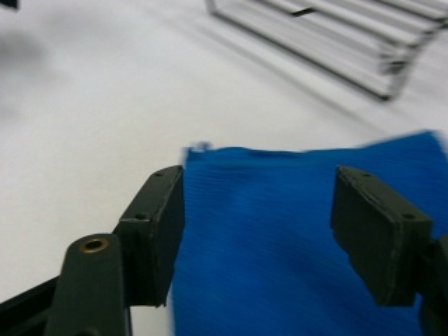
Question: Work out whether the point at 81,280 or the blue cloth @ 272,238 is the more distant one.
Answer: the blue cloth @ 272,238

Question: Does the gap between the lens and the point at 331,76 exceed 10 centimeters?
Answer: yes

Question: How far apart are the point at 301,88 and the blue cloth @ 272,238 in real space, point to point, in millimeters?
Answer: 129 millimeters

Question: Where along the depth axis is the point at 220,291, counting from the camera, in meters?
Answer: 0.149 meters

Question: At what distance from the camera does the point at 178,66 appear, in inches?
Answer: 10.6 inches

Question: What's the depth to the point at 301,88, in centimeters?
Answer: 23.2 centimeters

